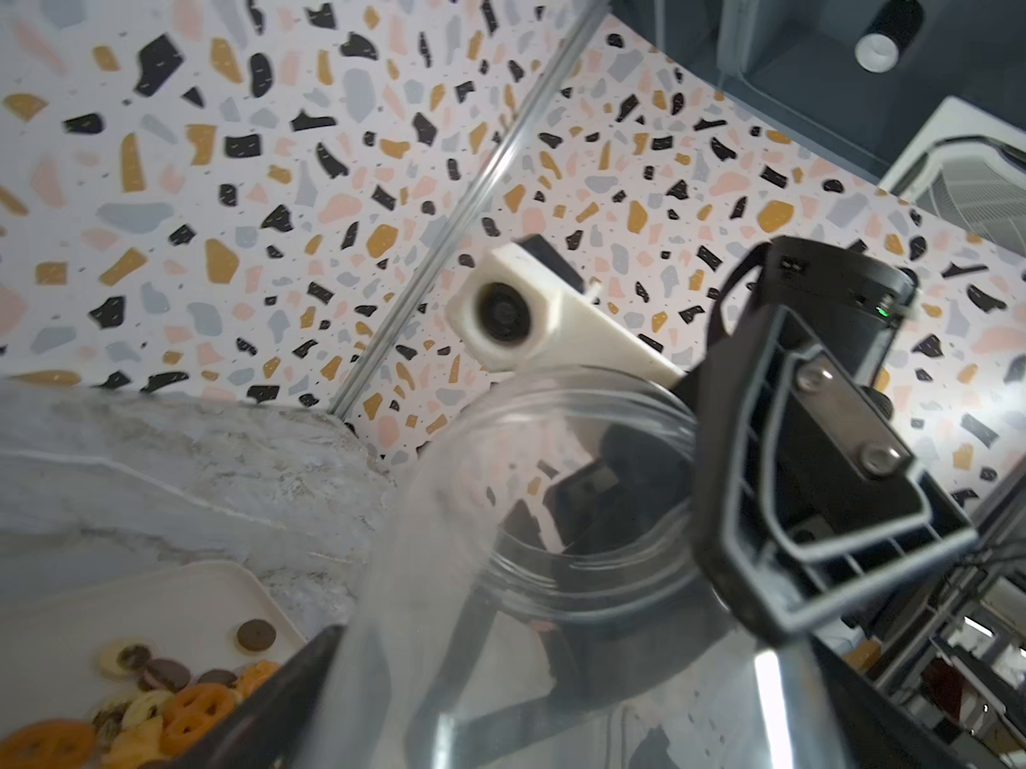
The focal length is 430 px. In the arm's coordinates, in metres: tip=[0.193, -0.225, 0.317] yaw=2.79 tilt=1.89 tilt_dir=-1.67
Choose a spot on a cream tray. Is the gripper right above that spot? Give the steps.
Cream tray: at (157, 600)
Where the gripper would land: (566, 644)
Gap right in the picture ≈ -0.204 m
Gap up in the picture ≈ 0.254 m
Picture right, in the arm's axes = (cos(yaw), sin(yaw)) = (cos(2.79), sin(2.79)) = (-0.939, 0.344)
Picture up, in the arm's axes = (-sin(yaw), cos(yaw)) = (-0.344, -0.939)
Move = gap right × picture right + gap up × picture up = -0.204 × (-0.939, 0.344) + 0.254 × (-0.344, -0.939) = (0.104, -0.309) m
Target = tip + move = (0.193, -0.225) + (0.104, -0.309) = (0.297, -0.534) m
Length of the move = √(0.104² + (-0.309)²) = 0.326 m
Lined up (within 0.02 m)? 0.326 ≥ 0.02, so no
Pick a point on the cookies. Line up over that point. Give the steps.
Cookies: at (178, 705)
Where the gripper would land: (566, 644)
Gap right in the picture ≈ -0.120 m
Gap up in the picture ≈ 0.181 m (measured parallel to the ground, though from here the point appears below the landing spot)
Picture right, in the arm's axes = (cos(yaw), sin(yaw)) = (cos(2.79), sin(2.79)) = (-0.939, 0.344)
Picture up, in the arm's axes = (-sin(yaw), cos(yaw)) = (-0.344, -0.939)
Move = gap right × picture right + gap up × picture up = -0.120 × (-0.939, 0.344) + 0.181 × (-0.344, -0.939) = (0.050, -0.211) m
Target = tip + move = (0.193, -0.225) + (0.050, -0.211) = (0.243, -0.436) m
Length of the move = √(0.050² + (-0.211)²) = 0.217 m
Already lined up (within 0.02 m)? 0.217 ≥ 0.02, so no
